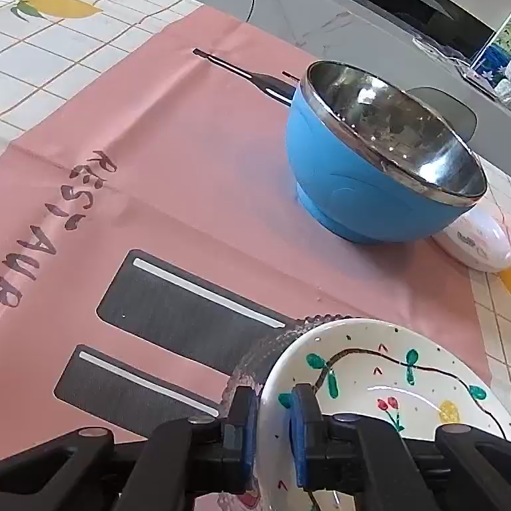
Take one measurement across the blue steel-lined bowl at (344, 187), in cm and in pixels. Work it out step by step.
Real size: about 10.7 cm
Edges: (287, 115), (462, 215)
Apparent size = sqrt((462 - 287)^2 + (215 - 115)^2) = 202 px
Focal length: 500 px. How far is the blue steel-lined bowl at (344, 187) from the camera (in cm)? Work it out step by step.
Depth = focal length * real size / apparent size = 500 * 10.7 / 202 = 26.5 cm
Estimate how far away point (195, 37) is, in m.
0.397
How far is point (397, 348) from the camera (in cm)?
20.6
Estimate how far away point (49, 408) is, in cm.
14.8
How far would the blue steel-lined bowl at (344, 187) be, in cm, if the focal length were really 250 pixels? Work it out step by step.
Depth = focal length * real size / apparent size = 250 * 10.7 / 202 = 13.2 cm
